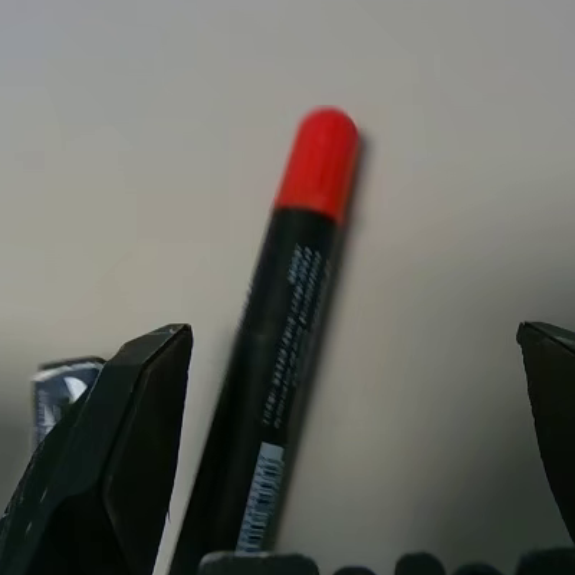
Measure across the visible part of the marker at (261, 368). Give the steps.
Actual size ≈ 1.7 cm
Opposite edges: (230, 360), (300, 380)
Apparent size = √((300 − 230)² + (380 − 360)²) = 73 px
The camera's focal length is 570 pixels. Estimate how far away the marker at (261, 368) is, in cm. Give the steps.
Distance from the camera = focal length × actual size / apparent size = 570 × 1.7 / 73 = 13.3 cm
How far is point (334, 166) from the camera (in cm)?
14.1
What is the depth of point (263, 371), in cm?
12.7
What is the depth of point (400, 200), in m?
0.15
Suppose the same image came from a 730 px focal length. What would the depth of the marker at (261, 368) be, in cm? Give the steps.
Distance from the camera = focal length × actual size / apparent size = 730 × 1.7 / 73 = 17.0 cm
